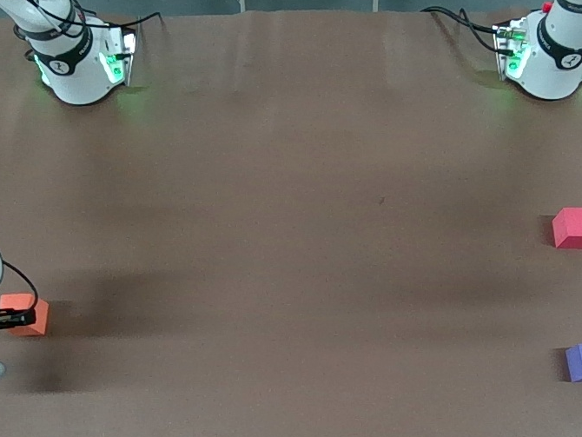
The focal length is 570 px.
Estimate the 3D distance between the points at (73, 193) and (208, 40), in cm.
48.1
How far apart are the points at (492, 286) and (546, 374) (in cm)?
19.0
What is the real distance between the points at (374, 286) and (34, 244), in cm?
70.1
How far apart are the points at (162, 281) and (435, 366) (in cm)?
55.6
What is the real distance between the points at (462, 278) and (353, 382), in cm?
30.0
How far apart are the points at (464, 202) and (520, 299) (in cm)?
22.9
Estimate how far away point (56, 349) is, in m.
1.10
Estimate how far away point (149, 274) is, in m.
1.15
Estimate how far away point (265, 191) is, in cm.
120.6
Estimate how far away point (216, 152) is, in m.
1.24
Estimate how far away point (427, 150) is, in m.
1.23
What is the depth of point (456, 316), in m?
1.10
